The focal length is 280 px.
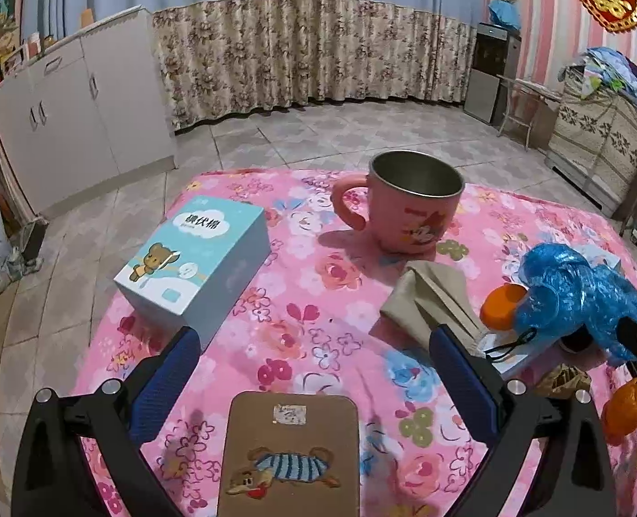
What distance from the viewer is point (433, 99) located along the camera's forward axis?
2283mm

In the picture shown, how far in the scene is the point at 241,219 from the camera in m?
0.20

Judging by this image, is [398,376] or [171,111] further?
[171,111]

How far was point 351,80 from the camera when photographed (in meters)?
1.98

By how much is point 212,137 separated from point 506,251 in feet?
5.95

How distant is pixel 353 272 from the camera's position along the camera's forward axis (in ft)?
0.73

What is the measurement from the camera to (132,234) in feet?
3.17

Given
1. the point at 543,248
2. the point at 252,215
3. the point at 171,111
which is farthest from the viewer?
the point at 171,111

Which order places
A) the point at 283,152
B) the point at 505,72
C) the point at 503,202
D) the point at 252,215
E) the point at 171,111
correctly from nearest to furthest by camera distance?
the point at 252,215
the point at 503,202
the point at 283,152
the point at 171,111
the point at 505,72

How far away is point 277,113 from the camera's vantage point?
190.5 cm

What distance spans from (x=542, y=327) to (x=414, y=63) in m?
2.71

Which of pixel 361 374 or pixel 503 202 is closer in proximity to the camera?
pixel 361 374

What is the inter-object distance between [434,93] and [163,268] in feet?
9.59

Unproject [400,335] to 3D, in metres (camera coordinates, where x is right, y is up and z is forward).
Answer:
(0.057, -0.054, 0.184)

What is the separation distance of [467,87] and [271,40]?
6.582 feet

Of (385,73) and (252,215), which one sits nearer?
(252,215)

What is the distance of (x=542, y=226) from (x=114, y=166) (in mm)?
1679

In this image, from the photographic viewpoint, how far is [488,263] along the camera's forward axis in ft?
0.75

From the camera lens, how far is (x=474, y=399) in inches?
2.66

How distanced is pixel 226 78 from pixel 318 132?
80.3 cm

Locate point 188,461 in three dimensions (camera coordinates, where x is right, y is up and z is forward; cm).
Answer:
(-7.5, -12.0, 11.9)

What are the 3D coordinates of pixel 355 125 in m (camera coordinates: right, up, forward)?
(0.254, 0.909, 1.751)

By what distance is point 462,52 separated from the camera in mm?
1922
